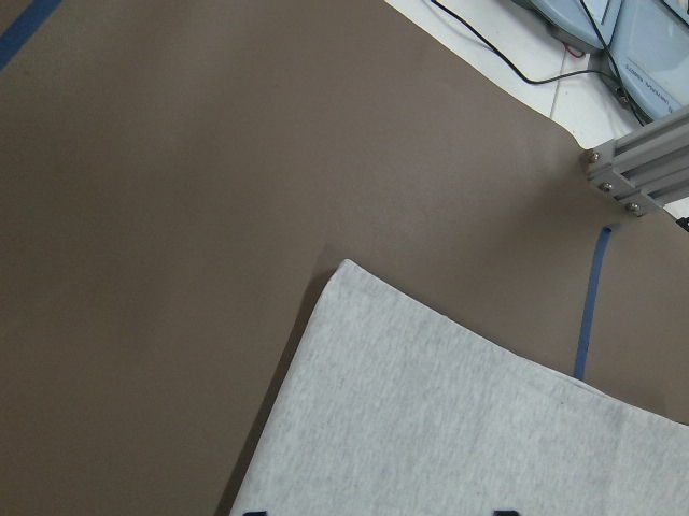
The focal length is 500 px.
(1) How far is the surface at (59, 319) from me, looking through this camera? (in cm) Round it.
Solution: 23 centimetres
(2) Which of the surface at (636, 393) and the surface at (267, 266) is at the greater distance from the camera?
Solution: the surface at (636, 393)
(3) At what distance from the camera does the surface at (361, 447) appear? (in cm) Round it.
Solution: 27 centimetres
